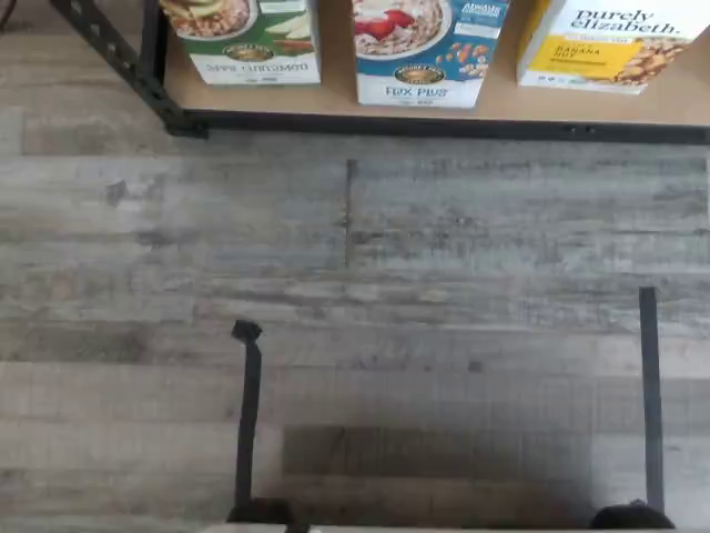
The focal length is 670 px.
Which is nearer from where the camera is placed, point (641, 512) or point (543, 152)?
point (641, 512)

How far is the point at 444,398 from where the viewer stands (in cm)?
77.3

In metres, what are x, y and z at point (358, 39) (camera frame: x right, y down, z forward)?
(-0.005, -0.210, 0.589)

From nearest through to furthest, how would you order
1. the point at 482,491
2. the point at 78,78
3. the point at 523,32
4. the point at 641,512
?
the point at 641,512 < the point at 523,32 < the point at 482,491 < the point at 78,78

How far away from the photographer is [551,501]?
76.1 centimetres

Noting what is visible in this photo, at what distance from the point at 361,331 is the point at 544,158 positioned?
0.299 metres

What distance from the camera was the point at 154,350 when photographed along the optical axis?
2.602 ft

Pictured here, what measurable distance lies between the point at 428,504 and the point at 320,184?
1.287 feet

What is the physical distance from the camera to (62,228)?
2.660 feet

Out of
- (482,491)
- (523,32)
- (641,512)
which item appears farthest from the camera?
(482,491)

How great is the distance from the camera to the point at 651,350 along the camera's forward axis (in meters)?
0.775

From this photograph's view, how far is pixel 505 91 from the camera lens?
0.730 metres

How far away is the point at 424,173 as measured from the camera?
2.627 feet

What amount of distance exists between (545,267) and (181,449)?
474mm

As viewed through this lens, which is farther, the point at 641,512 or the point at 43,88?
the point at 43,88

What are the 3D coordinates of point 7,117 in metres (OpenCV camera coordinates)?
(-0.438, -0.198, 0.826)

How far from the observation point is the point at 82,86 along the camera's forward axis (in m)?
0.827

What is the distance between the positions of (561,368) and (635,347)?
0.087 meters

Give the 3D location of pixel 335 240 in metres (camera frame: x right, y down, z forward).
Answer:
(-0.034, -0.046, 0.796)

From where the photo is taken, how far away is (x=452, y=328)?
0.781 metres

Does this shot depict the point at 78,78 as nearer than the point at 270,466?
No

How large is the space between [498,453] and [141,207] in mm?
512

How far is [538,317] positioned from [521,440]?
142mm
